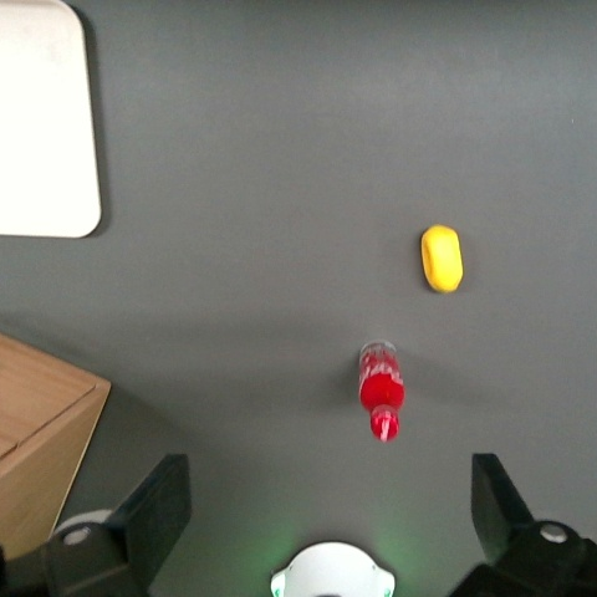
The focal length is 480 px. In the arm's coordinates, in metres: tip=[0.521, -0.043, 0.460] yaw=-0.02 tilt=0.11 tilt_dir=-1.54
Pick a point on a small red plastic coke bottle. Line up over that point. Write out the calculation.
Small red plastic coke bottle: at (381, 392)
Spot straight below the gripper: (346, 252)
Offset right in the image: about 0.035 m
Offset up in the image: about -0.130 m
Image right, in the arm's axes = (cos(yaw), sin(yaw)) = (cos(-0.02), sin(-0.02)) = (1.000, -0.020)
Image up, in the arm's axes = (-sin(yaw), cos(yaw)) = (0.020, 1.000)
Move = offset right * image right + offset up * image up = 0.035 * (1.000, -0.020) + (-0.130) * (0.020, 1.000) = (0.032, -0.131) m
Goal = tip + move = (0.521, -0.043) + (0.032, -0.131) = (0.553, -0.174) m
Distance to move = sqrt(0.032^2 + (-0.131)^2) = 0.135 m
Lined up before the move (within 0.02 m)? 0.135 >= 0.02, so no
